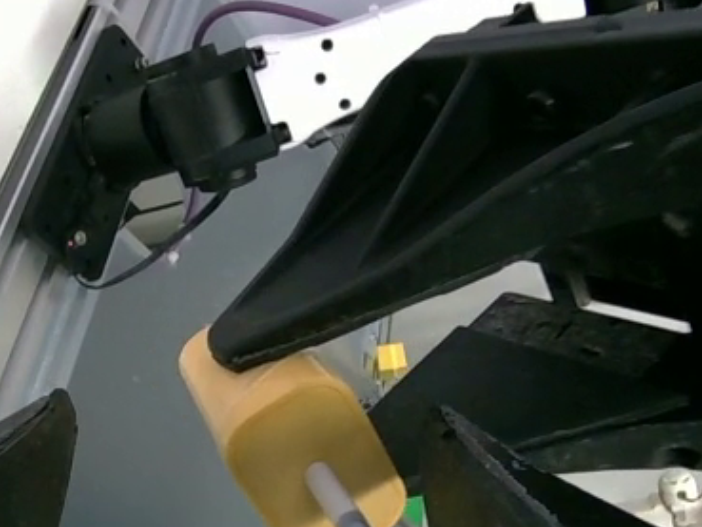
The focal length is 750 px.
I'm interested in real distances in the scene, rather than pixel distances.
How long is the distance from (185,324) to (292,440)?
48.4cm

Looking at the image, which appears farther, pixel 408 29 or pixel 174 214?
pixel 174 214

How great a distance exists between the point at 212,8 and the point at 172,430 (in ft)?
1.332

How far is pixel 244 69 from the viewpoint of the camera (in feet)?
1.460

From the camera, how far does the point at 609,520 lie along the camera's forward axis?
89mm

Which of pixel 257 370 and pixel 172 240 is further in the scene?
pixel 172 240

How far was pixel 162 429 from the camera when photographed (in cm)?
55.3

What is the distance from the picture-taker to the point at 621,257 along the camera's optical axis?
0.552 ft

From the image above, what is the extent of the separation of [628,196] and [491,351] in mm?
72

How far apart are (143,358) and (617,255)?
1.446ft

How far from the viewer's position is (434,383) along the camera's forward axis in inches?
7.23

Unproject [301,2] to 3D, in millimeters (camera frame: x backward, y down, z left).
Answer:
(-768, -260, 51)

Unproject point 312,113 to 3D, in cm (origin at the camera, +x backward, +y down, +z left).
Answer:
(-45.6, -8.9, 2.4)

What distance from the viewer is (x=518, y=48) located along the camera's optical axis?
0.143 m

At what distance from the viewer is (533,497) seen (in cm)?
9.6

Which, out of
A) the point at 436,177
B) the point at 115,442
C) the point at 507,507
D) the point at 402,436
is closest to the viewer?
the point at 507,507

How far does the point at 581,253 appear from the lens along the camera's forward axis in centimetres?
17.6

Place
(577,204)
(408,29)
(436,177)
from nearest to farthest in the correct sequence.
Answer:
(577,204)
(436,177)
(408,29)

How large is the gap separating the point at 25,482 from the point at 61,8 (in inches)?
19.61

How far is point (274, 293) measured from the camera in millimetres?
149

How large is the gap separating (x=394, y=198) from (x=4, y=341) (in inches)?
14.48

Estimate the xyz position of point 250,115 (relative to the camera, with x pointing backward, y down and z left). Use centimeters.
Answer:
(-45.3, -8.9, 6.1)
